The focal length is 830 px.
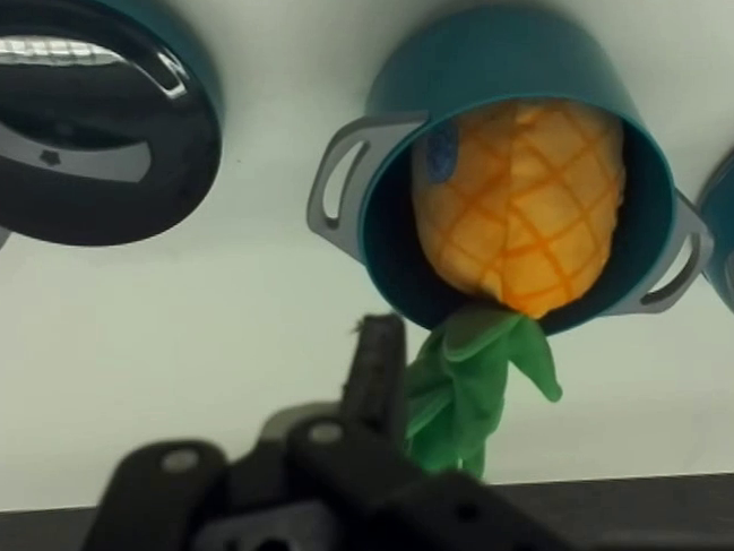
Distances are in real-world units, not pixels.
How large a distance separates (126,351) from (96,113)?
0.533 feet

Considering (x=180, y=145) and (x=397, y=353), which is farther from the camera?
(x=180, y=145)

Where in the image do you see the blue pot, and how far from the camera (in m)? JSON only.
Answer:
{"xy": [502, 54], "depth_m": 0.276}

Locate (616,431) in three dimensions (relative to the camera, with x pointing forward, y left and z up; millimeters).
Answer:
(493, -152, -95)

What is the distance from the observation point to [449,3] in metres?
0.318

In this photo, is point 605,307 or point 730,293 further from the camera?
point 730,293

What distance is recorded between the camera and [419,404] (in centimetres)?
29.5

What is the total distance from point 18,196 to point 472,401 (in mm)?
190

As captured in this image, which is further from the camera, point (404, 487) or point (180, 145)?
point (180, 145)

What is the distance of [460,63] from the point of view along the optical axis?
0.913 feet

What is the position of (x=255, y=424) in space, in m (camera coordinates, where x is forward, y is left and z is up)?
(0.479, 0.061, -0.083)

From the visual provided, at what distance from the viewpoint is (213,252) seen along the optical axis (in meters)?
0.397

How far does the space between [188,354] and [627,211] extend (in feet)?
0.786

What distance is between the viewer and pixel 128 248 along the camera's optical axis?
39.4 cm

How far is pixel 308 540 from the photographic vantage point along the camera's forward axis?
0.118 meters

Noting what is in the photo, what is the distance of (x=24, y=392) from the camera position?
0.460 metres

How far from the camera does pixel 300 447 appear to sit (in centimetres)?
11.6

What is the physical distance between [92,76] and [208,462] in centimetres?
22.5
